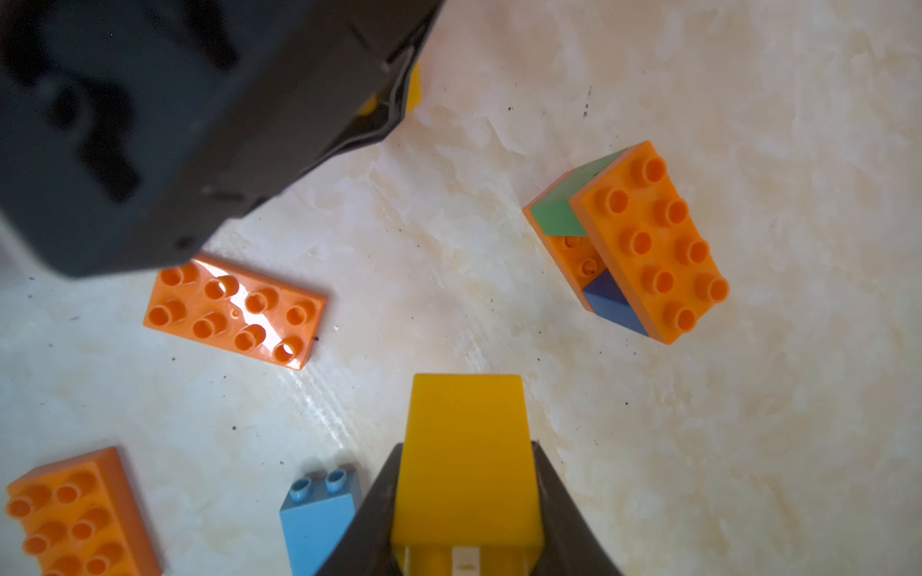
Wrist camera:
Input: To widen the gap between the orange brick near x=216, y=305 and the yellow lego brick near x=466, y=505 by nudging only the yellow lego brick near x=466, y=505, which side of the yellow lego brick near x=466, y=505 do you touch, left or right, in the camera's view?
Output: left
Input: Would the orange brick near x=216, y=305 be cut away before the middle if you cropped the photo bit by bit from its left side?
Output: yes
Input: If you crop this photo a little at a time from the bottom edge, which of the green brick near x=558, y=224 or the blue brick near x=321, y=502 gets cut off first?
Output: the blue brick
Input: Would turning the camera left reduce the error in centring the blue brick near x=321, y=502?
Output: yes
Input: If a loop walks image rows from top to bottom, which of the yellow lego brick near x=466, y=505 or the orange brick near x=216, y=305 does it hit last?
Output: the yellow lego brick
